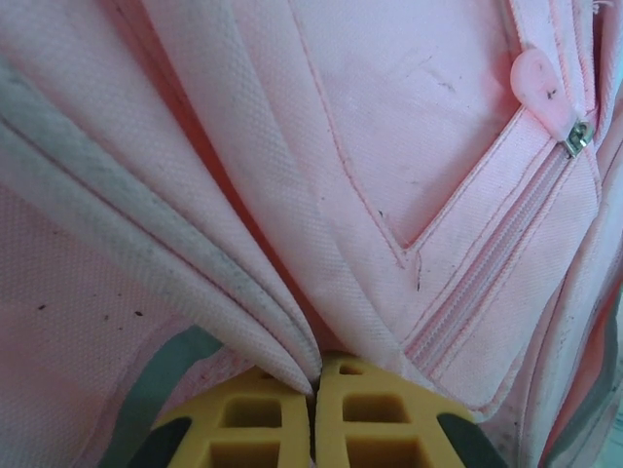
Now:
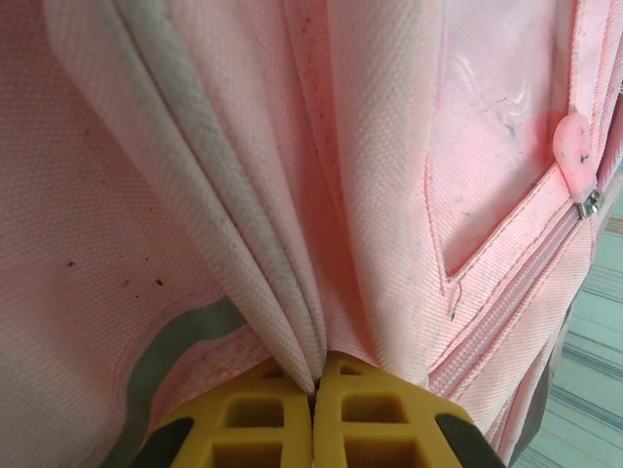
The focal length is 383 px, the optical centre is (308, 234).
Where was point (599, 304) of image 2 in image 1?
out of view
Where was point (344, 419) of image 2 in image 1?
on the gripper
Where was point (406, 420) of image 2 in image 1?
on the gripper
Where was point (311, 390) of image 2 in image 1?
on the gripper
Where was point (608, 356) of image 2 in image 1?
out of view
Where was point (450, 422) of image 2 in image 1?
on the gripper
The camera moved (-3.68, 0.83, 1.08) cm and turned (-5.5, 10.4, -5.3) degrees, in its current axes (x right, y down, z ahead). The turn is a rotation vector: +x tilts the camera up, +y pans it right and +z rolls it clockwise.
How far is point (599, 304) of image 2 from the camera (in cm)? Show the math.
In image 1: out of view, so can't triangulate
Estimated depth ≈ 63.1 cm
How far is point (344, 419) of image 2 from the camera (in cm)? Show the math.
In image 1: it moves with the camera, so can't triangulate
Estimated depth ≈ 7.0 cm
